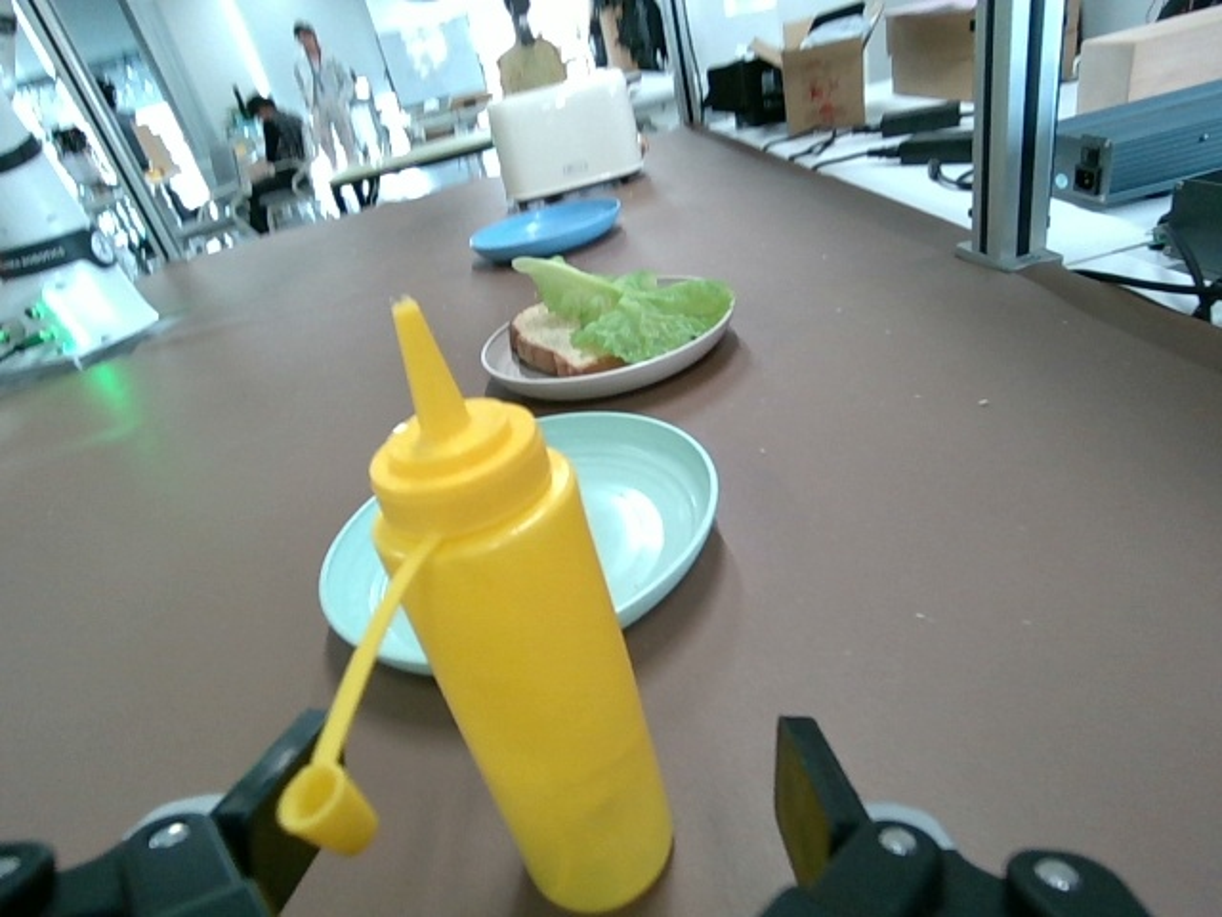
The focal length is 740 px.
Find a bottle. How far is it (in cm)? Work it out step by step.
Position in the image: (506, 600)
Opposite edges: (422, 644), (599, 563)
Size in pixels = sqrt((599 - 422)^2 + (644 - 563)^2) = 195 px
Physical size: about 4.3 cm
Distance from the camera = focal length * physical size / size in pixels = 740 * 4.3 / 195 = 16.3 cm
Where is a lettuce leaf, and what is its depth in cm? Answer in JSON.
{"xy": [634, 316], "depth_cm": 53.1}
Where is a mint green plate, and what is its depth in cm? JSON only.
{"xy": [646, 478], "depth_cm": 39.6}
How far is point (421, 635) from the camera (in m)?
0.161
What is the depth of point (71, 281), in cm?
93.7
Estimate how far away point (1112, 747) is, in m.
0.224
